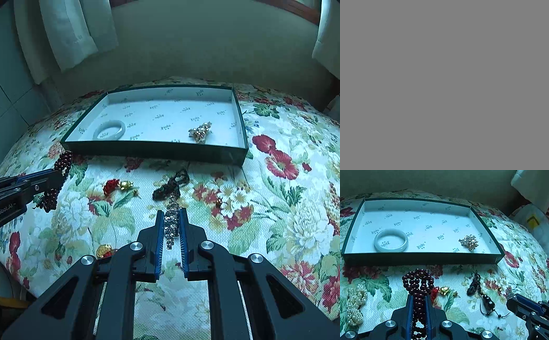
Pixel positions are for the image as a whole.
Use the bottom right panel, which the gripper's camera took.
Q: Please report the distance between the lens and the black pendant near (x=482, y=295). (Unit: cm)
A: Approximately 22.7cm.
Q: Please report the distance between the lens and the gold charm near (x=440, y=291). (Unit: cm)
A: Approximately 20.2cm.
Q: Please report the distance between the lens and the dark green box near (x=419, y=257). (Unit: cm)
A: Approximately 21.2cm.
